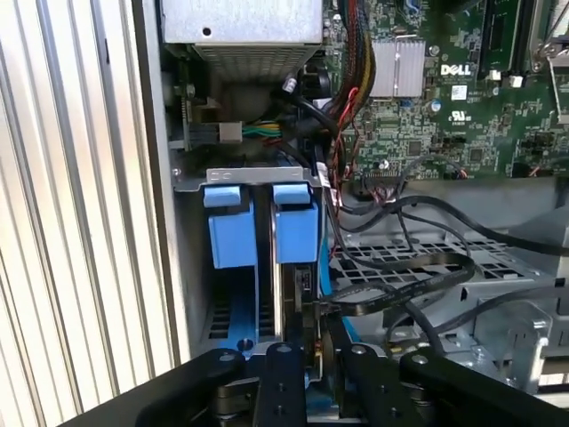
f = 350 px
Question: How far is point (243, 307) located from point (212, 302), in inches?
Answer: 1.1 inches

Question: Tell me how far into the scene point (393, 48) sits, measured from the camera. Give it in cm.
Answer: 27.6 centimeters

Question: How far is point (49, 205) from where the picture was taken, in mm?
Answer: 298 millimeters

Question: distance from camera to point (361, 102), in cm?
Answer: 23.3 centimeters

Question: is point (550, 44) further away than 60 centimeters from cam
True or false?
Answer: False

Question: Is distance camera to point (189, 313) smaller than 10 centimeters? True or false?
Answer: False

